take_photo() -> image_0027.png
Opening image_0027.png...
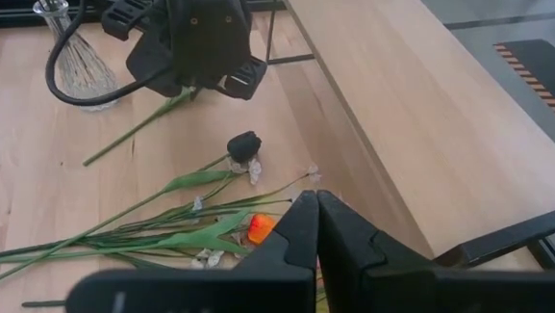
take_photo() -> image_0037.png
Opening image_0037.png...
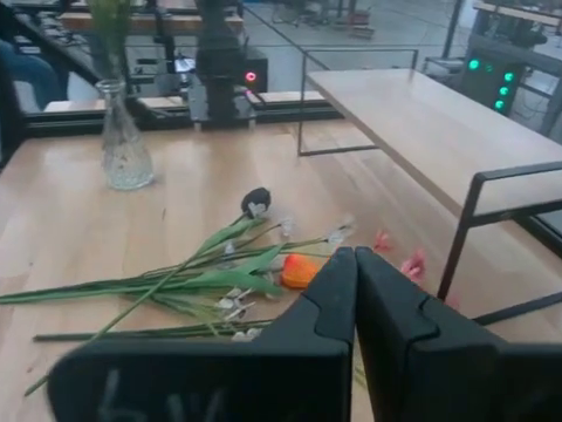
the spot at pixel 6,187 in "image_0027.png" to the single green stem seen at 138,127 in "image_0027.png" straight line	167 mm
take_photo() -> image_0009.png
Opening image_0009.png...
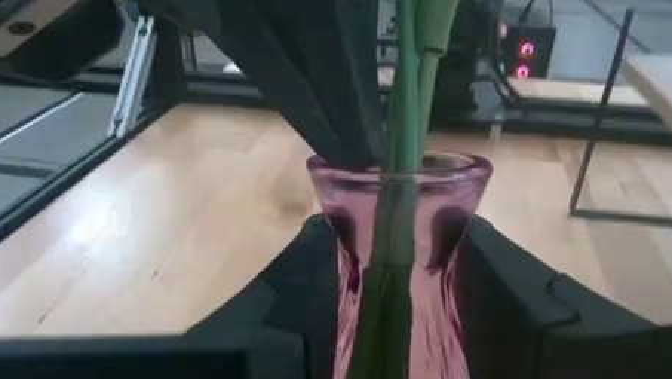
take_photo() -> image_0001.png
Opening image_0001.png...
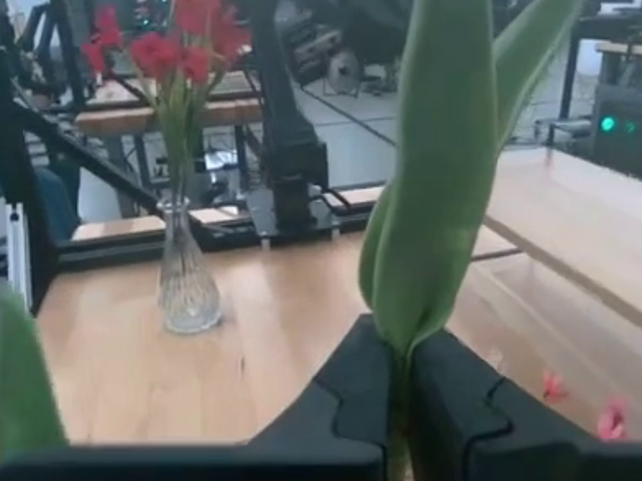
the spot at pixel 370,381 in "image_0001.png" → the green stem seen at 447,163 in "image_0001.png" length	39 mm
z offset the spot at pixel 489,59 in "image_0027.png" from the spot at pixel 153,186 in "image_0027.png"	1751 mm
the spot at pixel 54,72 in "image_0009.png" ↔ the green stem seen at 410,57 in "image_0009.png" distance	118 mm
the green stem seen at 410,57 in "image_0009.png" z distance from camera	97 mm
